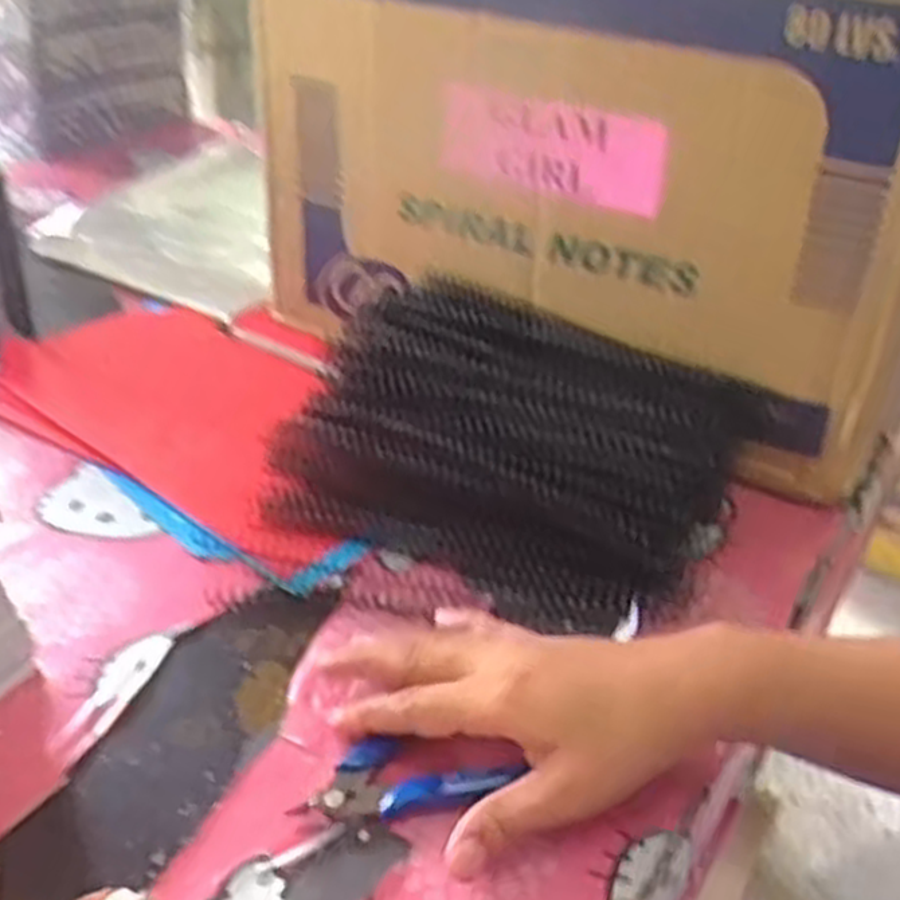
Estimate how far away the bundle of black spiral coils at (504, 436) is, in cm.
56.6
